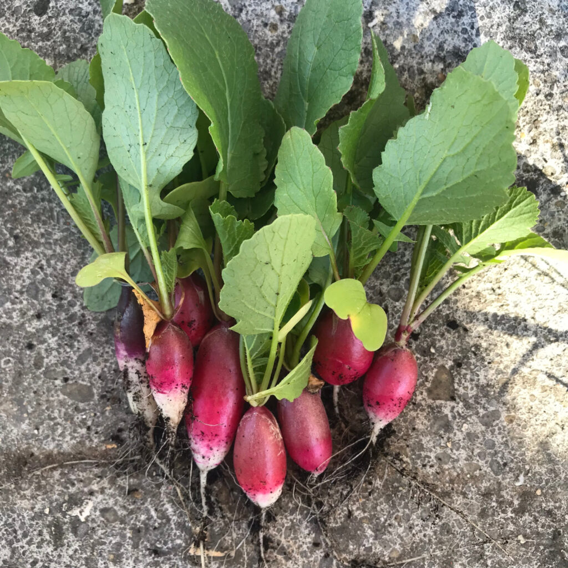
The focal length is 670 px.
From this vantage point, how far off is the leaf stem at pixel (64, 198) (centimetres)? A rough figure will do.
26 cm
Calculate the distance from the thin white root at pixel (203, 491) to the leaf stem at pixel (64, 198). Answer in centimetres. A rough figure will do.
14 cm
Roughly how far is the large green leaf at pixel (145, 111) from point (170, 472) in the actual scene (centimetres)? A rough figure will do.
16 cm
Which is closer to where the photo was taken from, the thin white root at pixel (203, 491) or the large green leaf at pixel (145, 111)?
the large green leaf
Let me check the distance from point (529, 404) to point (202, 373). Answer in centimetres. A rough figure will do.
15 cm
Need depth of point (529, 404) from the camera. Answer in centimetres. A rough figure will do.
31 cm
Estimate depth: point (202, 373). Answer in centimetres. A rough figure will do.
27 cm
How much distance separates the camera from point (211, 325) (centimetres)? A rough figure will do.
28 cm
